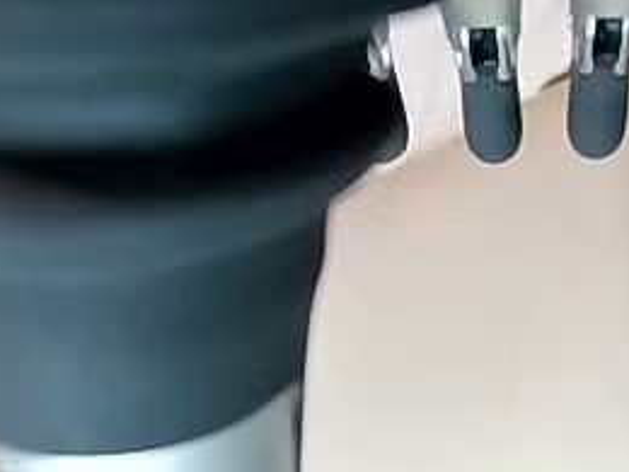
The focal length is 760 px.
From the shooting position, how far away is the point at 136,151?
5.2 centimetres

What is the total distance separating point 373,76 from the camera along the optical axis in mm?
68

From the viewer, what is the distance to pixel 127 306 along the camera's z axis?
2.25 inches

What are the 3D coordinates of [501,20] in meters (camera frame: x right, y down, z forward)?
(0.034, -0.038, 0.138)

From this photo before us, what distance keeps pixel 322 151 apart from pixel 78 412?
2.8 centimetres

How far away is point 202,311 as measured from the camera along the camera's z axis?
6.0 cm

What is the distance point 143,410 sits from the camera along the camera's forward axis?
6.3 centimetres

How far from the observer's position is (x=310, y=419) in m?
0.463

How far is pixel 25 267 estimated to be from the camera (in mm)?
54

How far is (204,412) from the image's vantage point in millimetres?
65

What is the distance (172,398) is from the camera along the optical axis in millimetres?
63

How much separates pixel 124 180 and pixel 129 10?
0.035 ft

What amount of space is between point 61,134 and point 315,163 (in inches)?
0.67

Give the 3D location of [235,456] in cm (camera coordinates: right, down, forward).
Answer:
(-0.7, 2.0, 6.9)

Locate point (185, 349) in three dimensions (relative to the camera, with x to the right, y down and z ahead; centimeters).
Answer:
(-1.0, 0.9, 6.1)
